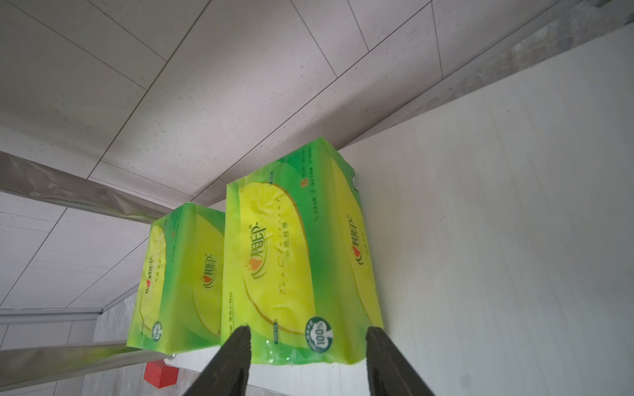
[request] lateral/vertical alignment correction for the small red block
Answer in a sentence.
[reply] Move the gripper 242 millimeters to the left and 303 millimeters down.
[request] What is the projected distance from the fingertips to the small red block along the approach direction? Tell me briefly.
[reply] Close to 149 millimeters.
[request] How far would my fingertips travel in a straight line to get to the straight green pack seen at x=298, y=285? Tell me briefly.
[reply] Around 37 millimeters, I'd say.
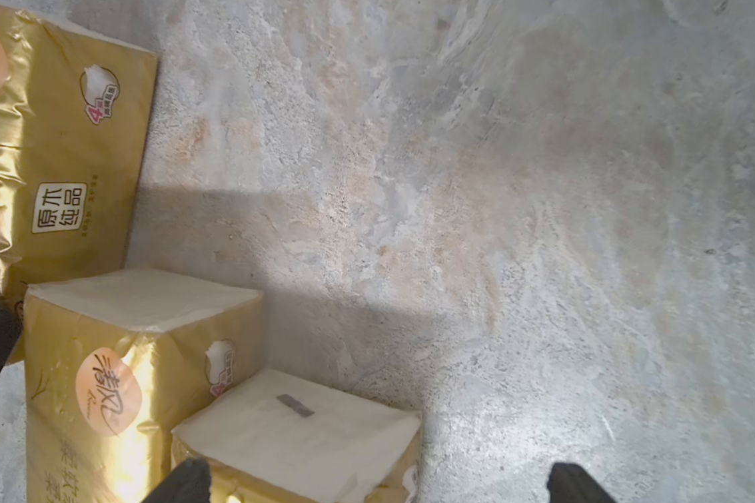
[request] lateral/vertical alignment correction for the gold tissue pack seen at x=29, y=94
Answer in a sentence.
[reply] Move the gripper 153 millimeters to the left and 48 millimeters up.
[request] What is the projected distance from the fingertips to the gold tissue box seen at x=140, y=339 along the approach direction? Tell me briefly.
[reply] Close to 69 millimeters.
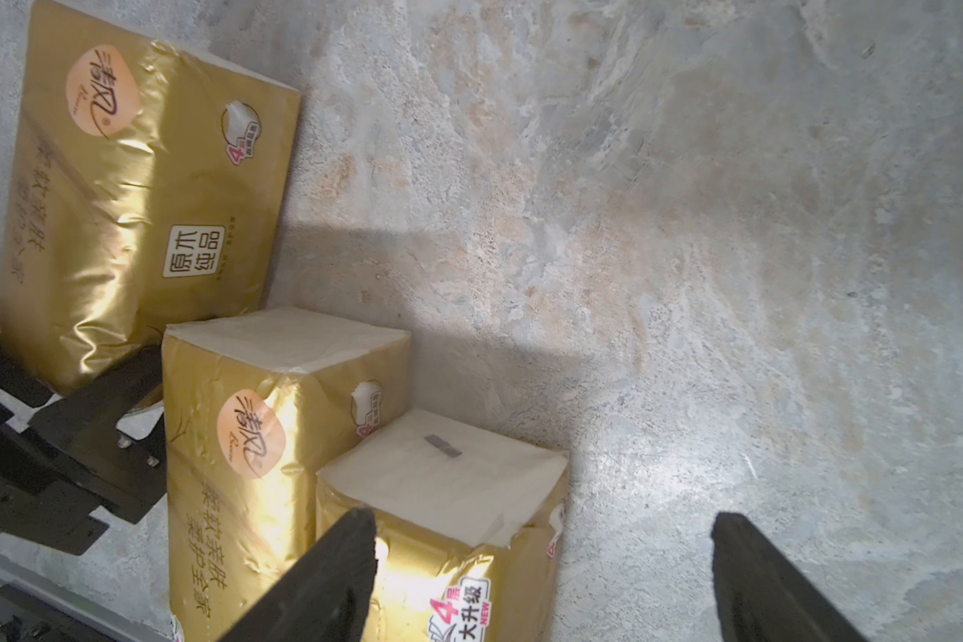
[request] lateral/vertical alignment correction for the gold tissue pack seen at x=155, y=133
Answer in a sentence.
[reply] Move the gripper 159 millimeters to the left and 57 millimeters up.
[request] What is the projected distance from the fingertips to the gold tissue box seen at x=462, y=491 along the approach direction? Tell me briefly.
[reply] Close to 54 millimeters.
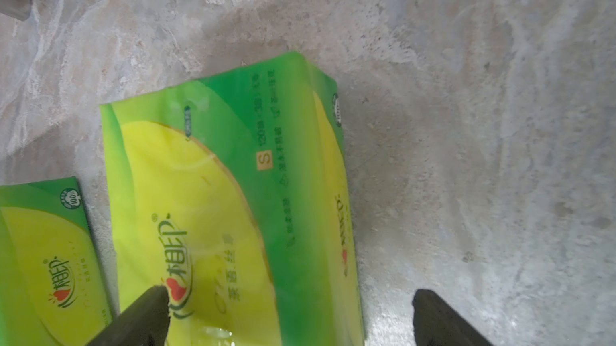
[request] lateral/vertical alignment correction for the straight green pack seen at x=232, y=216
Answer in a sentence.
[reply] Move the gripper 21 millimeters to the left and 23 millimeters up.
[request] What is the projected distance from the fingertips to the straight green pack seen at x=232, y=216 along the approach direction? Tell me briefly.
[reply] Close to 14 millimeters.
